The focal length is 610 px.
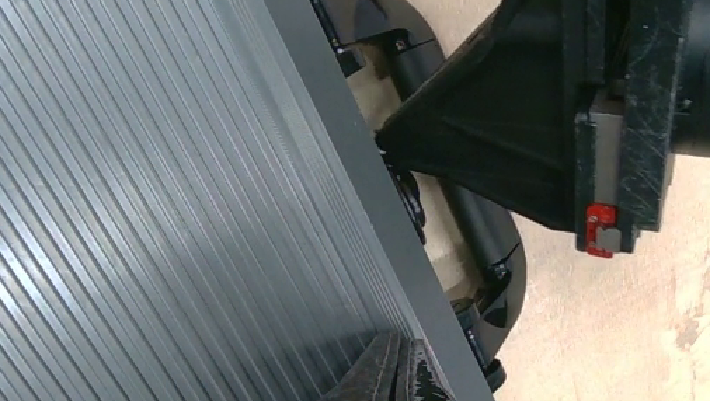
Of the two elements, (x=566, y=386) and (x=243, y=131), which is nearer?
(x=243, y=131)

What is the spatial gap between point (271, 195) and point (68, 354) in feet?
0.18

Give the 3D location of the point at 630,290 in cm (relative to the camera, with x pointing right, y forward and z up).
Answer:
(13.2, 27.4, -4.3)

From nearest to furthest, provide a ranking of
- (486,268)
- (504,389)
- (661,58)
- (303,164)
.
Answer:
(661,58) < (303,164) < (486,268) < (504,389)

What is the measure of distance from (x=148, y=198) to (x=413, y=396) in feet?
0.24

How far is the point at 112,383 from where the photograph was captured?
13.6cm

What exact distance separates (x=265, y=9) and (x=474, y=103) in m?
0.07

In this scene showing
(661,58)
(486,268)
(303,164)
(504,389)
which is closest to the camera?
(661,58)

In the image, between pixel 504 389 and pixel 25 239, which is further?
pixel 504 389

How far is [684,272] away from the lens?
0.28 metres

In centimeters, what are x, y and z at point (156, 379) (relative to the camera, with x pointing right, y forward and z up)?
(-4.4, 13.7, -4.0)

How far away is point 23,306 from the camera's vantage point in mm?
132

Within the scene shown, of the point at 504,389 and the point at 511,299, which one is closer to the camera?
the point at 511,299

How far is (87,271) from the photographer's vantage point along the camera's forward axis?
0.13 m

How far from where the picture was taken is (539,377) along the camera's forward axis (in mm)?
267

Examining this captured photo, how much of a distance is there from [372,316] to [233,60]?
0.07m

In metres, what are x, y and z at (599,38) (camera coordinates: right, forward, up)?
(0.055, 0.133, 0.037)

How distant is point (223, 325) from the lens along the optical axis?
0.457ft

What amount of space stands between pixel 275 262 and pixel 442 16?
14.9 cm

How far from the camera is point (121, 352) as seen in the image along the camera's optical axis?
13.6 centimetres

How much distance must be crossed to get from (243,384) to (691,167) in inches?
9.42

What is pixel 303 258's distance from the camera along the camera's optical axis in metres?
0.14

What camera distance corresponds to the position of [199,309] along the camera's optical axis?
13.8 centimetres
